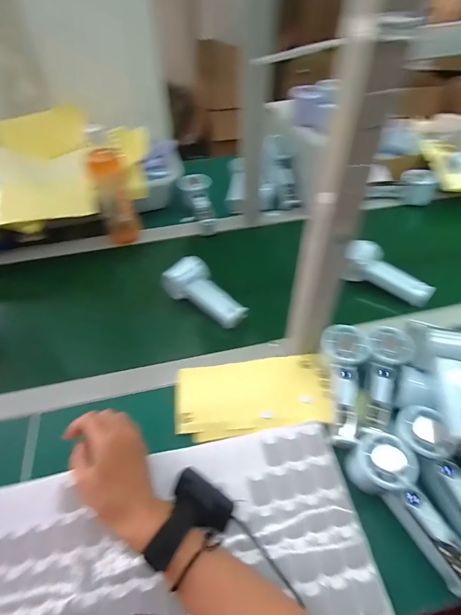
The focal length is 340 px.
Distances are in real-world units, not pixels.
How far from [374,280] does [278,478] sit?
37.8 centimetres

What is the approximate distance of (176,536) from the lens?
328 mm

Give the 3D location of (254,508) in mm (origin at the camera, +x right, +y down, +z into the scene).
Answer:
(27, 224, 381)

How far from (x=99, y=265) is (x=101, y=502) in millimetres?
512

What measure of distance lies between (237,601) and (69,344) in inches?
22.39

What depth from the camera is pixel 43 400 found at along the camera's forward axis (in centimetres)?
50.0

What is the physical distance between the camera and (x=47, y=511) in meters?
0.38

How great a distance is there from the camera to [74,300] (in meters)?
0.71

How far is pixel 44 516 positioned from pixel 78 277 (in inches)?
17.77

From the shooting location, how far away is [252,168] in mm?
721

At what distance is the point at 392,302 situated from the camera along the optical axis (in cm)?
61.5

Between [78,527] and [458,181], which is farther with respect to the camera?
[458,181]

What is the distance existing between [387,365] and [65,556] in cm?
43.4

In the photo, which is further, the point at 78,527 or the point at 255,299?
the point at 255,299

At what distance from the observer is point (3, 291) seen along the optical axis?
0.59 m

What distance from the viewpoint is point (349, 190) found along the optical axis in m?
0.31

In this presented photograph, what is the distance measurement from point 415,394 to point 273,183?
50.7 centimetres

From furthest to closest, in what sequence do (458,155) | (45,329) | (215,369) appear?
(458,155)
(45,329)
(215,369)

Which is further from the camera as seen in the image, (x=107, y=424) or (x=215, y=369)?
(x=215, y=369)

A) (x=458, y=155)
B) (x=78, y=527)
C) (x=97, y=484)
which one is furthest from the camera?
(x=458, y=155)

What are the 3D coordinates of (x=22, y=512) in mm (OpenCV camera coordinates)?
(-230, 227, 379)

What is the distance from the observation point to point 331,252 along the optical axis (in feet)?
1.20

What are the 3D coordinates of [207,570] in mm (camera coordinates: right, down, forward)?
(-21, 234, 304)
